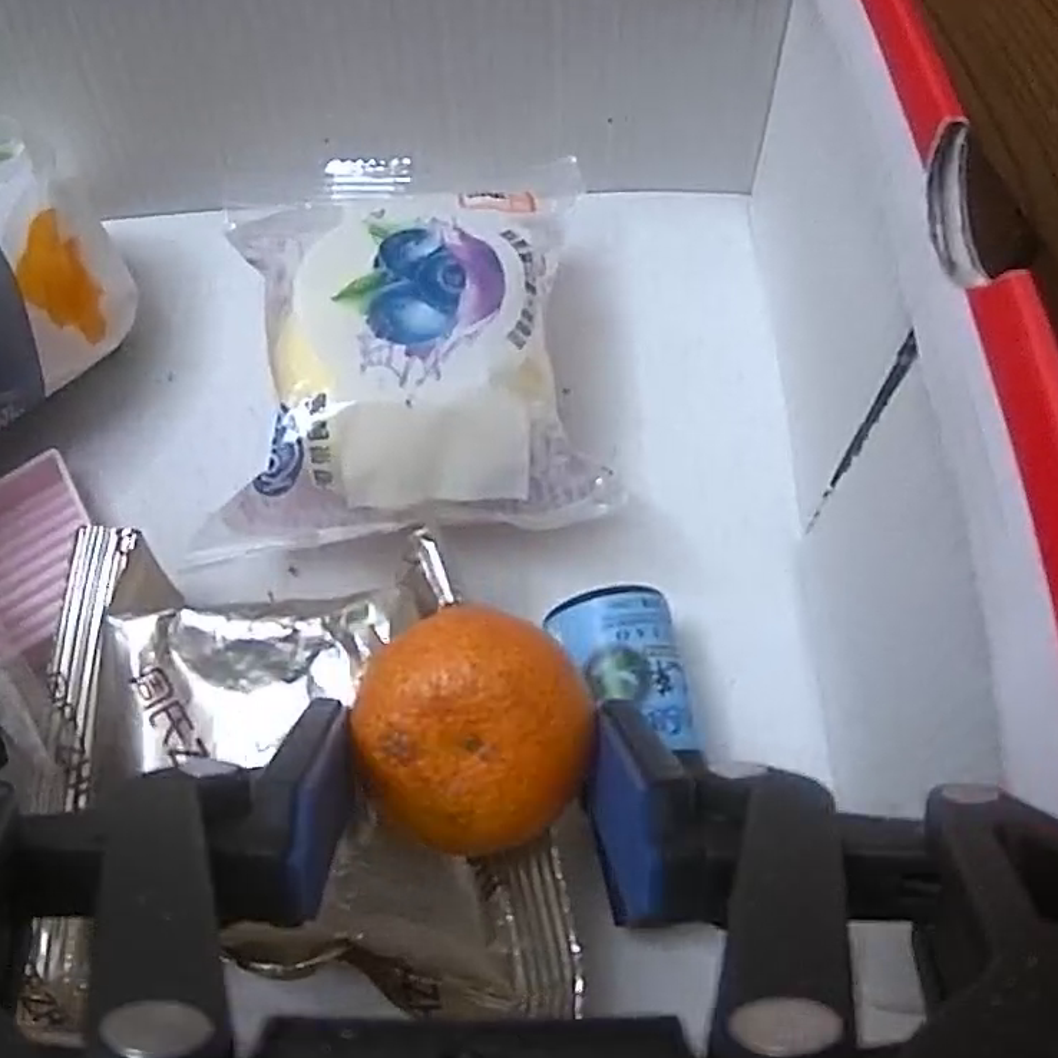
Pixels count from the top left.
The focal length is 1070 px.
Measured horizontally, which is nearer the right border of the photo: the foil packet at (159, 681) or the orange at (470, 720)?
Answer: the orange
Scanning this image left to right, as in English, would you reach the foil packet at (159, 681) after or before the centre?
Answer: before
